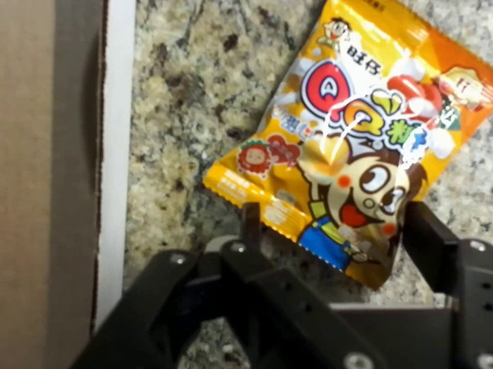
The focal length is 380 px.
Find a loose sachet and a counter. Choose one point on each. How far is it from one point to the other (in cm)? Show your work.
Loose sachet: pixel (347, 140), depth ≈ 14.9 cm
Counter: pixel (187, 93), depth ≈ 17.6 cm
Gap across the image ≈ 7.3 cm
Depth gap = 17.6 − 14.9 = 2.7 cm
Total distance = √(gap across the image² + depth gap²) = √(7.3² + 2.7²) = 7.8 cm
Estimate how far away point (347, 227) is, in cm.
15.4
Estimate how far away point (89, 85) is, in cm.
17.3
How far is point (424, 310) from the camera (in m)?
0.096
